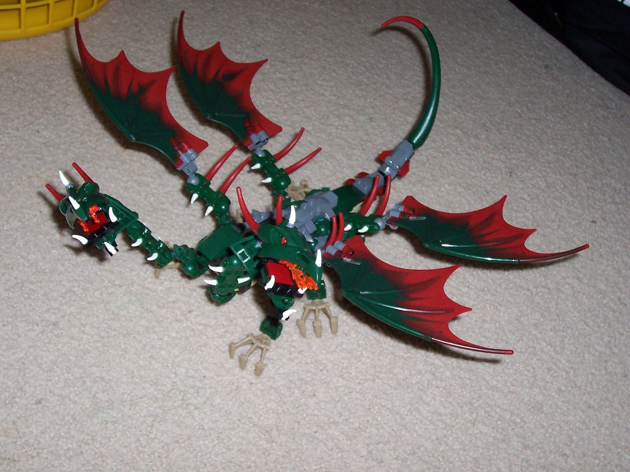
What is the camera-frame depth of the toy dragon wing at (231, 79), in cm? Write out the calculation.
Edge pixels: (176, 53), (282, 129)
True size parallel to the image plane ≈ 11.1 cm
Apparent size = √((282 - 176)² + (129 - 53)²) = 130 px
Focal length ≈ 840 px
Depth = focal length · true size / apparent size = 840 · 11.1 / 130 = 71.7 cm
